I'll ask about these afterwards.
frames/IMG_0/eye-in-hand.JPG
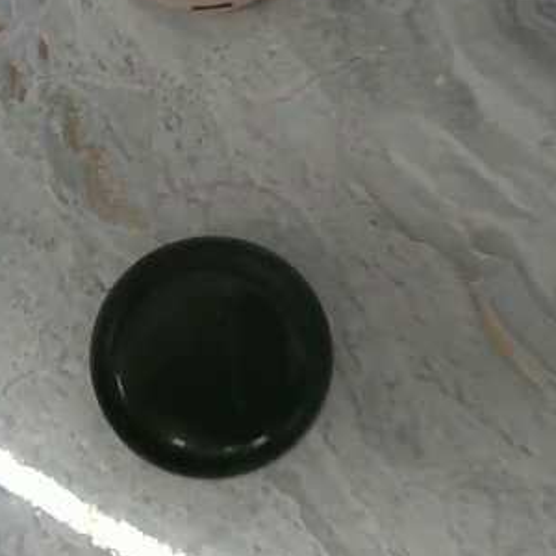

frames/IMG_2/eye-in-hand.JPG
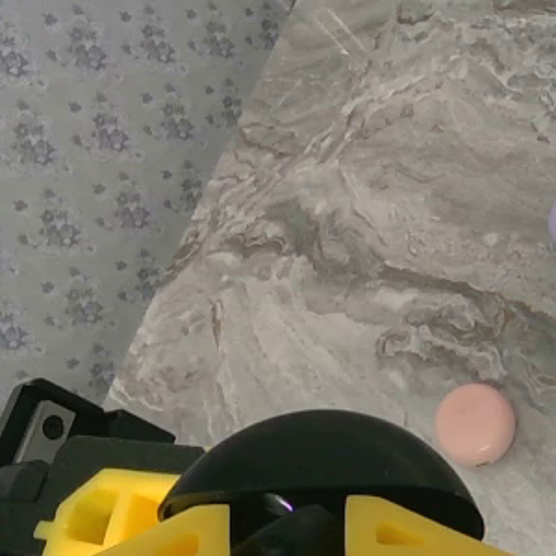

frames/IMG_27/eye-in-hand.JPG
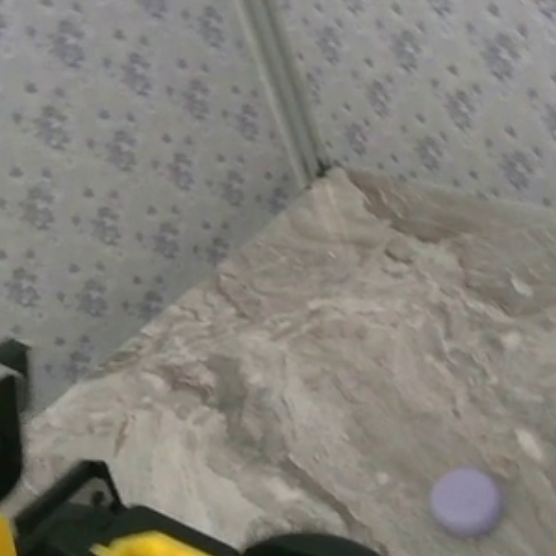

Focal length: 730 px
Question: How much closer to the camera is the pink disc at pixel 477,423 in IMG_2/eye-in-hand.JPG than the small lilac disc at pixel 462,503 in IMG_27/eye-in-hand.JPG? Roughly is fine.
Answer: 0.08 metres

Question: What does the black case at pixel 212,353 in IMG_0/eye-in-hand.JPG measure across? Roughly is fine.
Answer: 0.05 metres

